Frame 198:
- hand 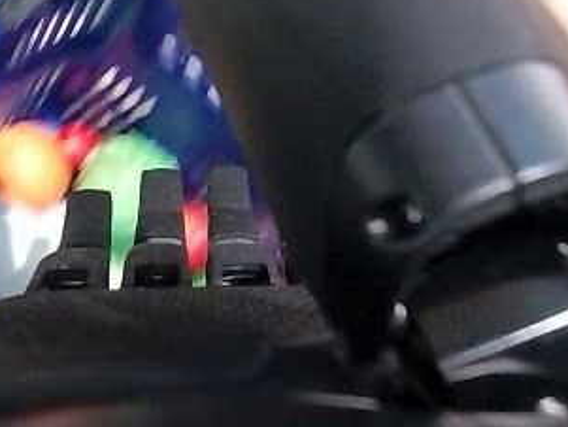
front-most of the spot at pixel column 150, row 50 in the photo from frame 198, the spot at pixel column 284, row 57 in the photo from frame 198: The spot at pixel column 284, row 57 in the photo from frame 198.
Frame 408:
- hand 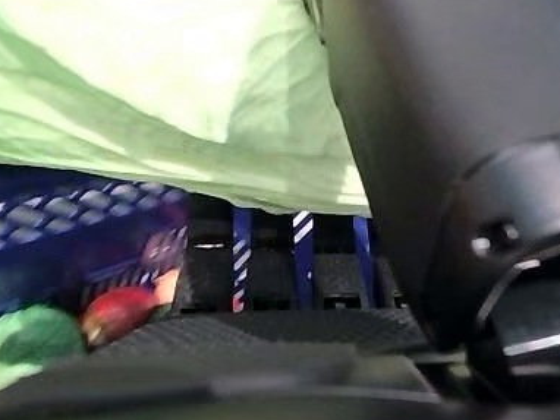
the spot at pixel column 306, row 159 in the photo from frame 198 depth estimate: 6 cm.
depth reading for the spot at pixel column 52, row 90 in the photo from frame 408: 12 cm.
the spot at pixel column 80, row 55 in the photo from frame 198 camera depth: 42 cm.
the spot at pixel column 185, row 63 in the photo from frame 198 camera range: 45 cm.
